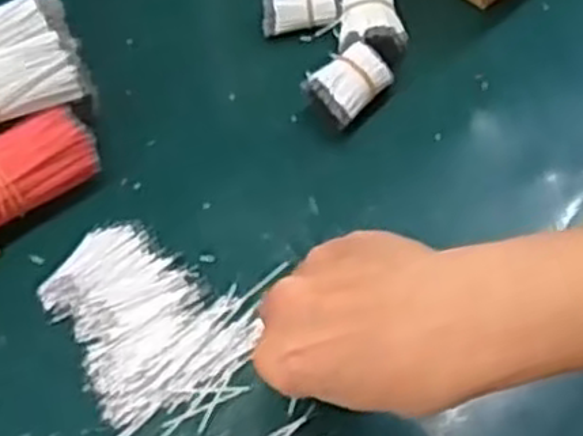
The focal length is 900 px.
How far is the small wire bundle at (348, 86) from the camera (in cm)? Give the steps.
Edge pixels: (320, 109), (382, 57)
Real span ≈ 4.8 cm
Apparent span = √((382 - 320)² + (109 - 57)²) = 81 px
Depth = focal length × real span / apparent span = 900 × 4.8 / 81 = 53.3 cm
